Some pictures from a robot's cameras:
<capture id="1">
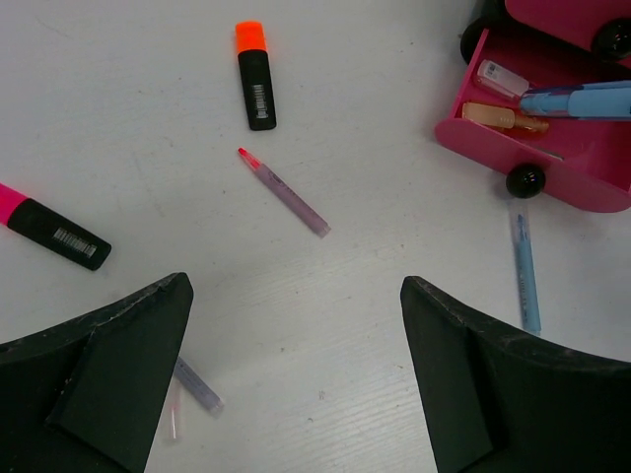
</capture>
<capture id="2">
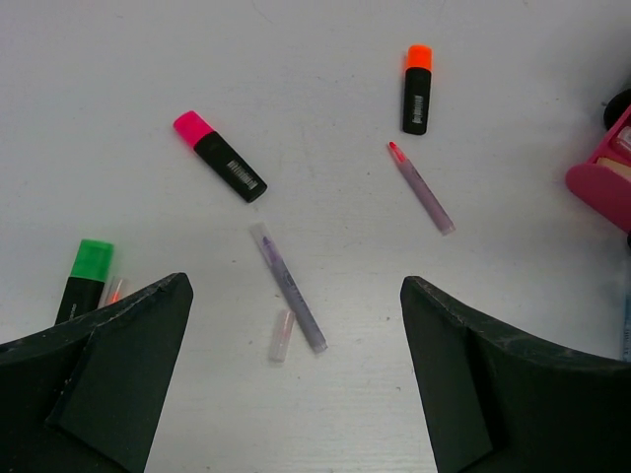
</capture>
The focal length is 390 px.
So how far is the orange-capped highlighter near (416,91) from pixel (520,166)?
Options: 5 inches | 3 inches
5 inches

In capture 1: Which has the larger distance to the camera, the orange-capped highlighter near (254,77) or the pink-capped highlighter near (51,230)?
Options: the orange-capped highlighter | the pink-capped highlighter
the orange-capped highlighter

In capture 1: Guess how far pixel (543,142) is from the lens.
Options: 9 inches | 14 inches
14 inches

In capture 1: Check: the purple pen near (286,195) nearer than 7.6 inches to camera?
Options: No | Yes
No

